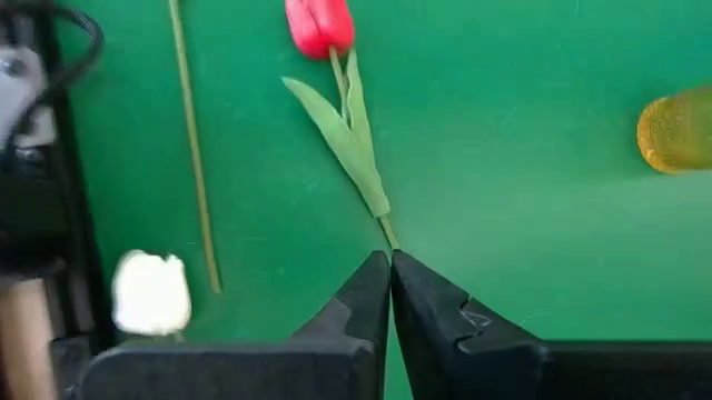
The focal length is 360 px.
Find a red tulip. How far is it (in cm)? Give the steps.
Pixel: (319, 17)
Endpoints: (290, 29), (353, 29)
Size in the image = 353 - 290 = 63 px
Real size ≈ 3.9 cm
Distance from the camera = focal length * real size / size in the image = 360 * 3.9 / 63 = 22.3 cm
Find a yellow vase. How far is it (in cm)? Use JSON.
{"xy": [675, 118], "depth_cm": 25.5}
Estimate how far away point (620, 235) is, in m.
0.286
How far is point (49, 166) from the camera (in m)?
0.185
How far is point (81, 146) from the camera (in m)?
0.201
